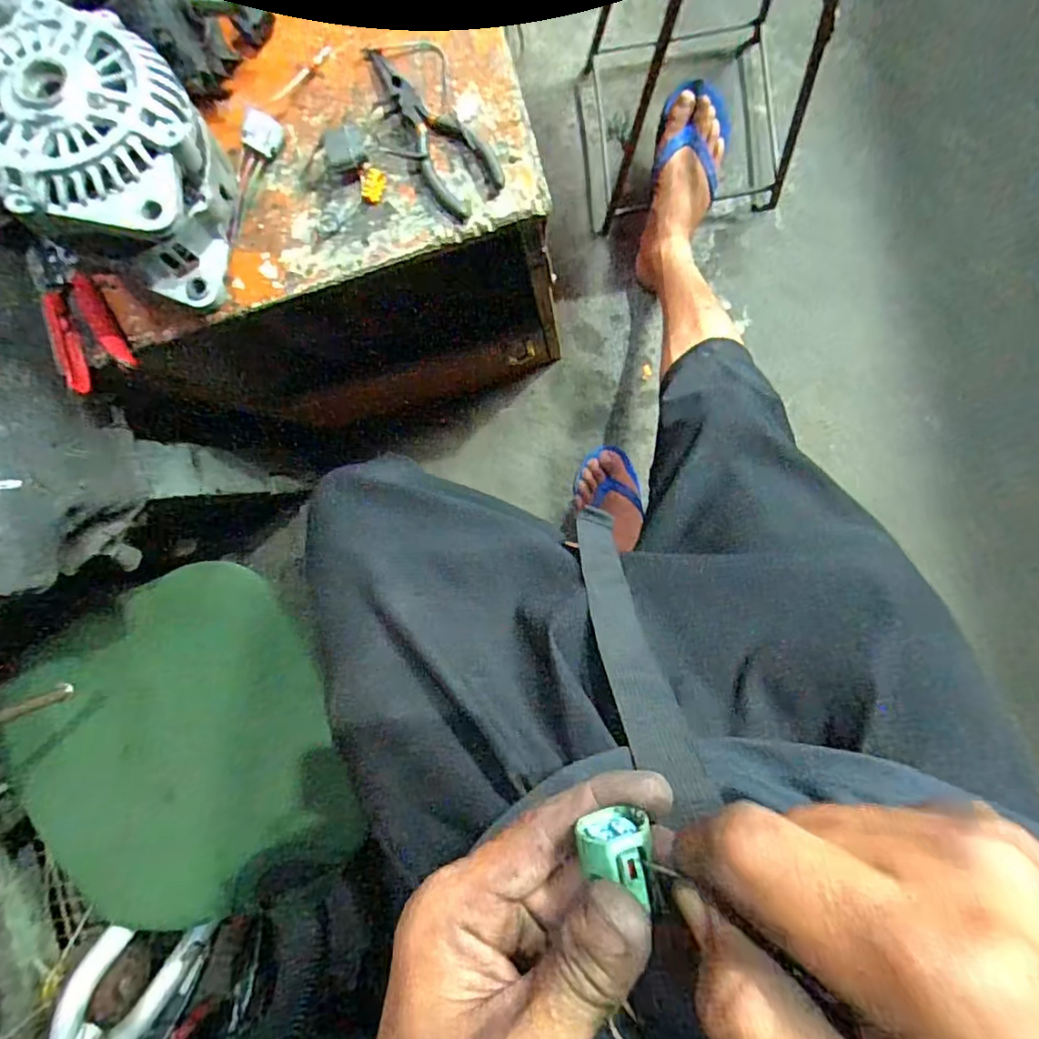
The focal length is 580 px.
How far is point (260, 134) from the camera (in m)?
0.444
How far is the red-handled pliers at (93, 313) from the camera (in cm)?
48.5
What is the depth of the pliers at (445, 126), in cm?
44.8
